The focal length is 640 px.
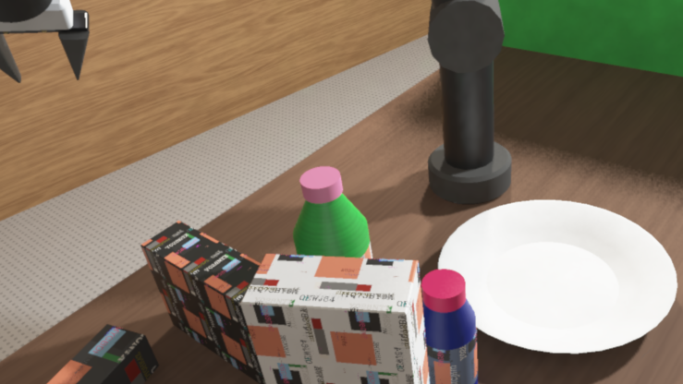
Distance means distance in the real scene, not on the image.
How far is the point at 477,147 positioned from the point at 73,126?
2.337 metres

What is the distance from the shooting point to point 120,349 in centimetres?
52.1

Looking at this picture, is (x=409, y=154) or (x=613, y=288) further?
(x=409, y=154)

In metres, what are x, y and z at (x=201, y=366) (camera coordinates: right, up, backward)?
(-0.119, -0.149, -0.545)

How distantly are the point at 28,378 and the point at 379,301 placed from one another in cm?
39.7

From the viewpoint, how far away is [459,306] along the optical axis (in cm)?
42.8

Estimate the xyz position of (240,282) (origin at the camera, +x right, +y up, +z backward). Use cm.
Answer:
(-7.6, -6.8, -48.1)

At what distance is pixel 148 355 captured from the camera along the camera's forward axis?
0.539 m

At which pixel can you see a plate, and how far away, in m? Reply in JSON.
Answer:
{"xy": [561, 275], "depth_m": 0.567}

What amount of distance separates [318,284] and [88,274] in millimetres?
2090

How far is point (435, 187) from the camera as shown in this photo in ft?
2.280

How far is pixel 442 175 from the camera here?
0.677m

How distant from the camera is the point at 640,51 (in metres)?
0.878

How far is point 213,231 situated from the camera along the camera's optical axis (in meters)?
0.709

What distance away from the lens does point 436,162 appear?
2.283ft

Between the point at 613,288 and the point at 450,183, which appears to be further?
the point at 450,183

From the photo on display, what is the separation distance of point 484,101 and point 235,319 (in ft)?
1.080

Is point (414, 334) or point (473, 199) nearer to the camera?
point (414, 334)

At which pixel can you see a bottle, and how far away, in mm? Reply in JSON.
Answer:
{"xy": [449, 339], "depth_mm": 433}
